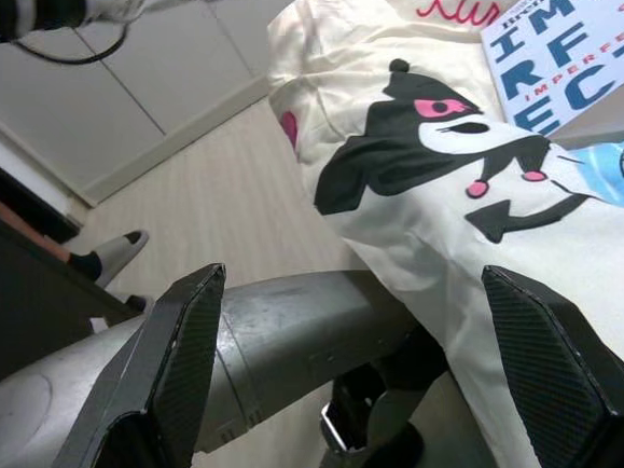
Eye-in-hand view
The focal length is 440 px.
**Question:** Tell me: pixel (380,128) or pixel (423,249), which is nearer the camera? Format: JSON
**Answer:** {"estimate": "pixel (423,249)"}

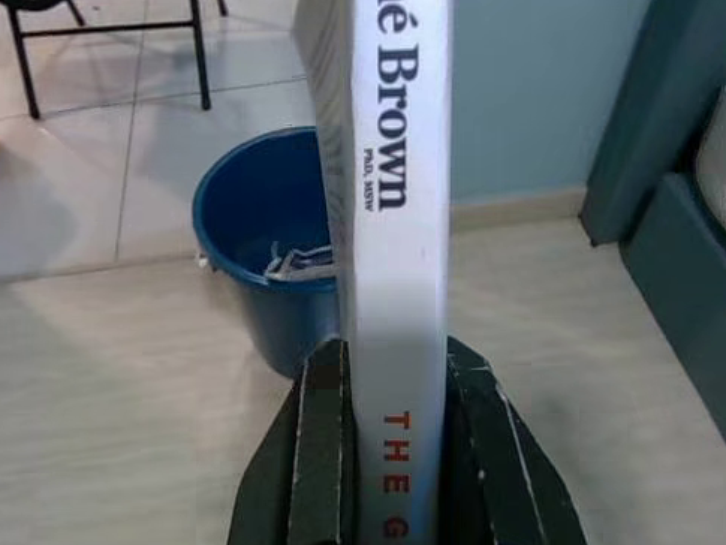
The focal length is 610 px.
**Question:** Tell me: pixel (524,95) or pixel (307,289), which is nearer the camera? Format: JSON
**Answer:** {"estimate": "pixel (307,289)"}

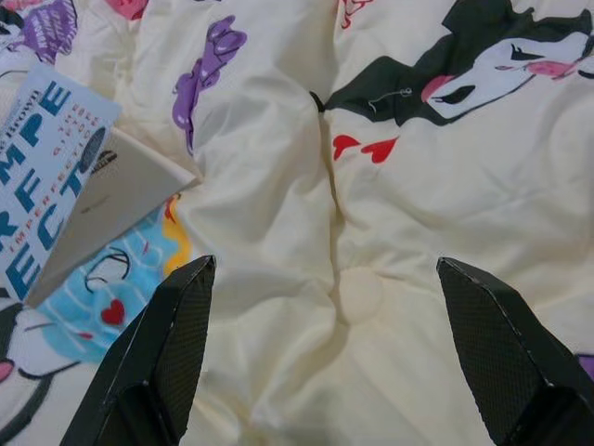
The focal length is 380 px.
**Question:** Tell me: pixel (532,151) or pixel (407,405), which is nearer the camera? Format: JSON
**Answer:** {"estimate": "pixel (407,405)"}

